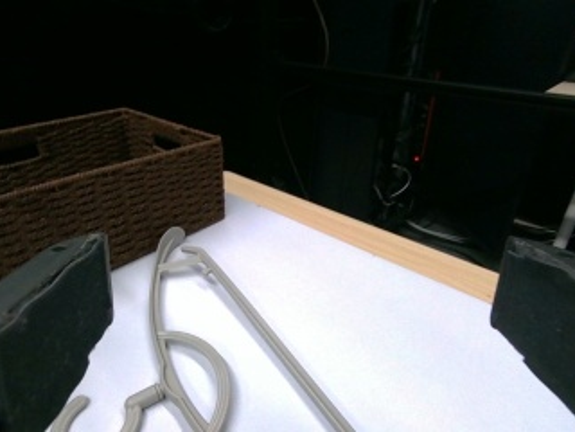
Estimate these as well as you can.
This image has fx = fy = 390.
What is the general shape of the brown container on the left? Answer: Rectangular, with an open top
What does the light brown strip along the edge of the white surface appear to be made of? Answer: Wood
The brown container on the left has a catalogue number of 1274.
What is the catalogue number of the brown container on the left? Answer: The catalogue number of the brown container is 1274.
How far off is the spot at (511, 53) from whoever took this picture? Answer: 1.32 metres
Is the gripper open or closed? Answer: The gripper is open.
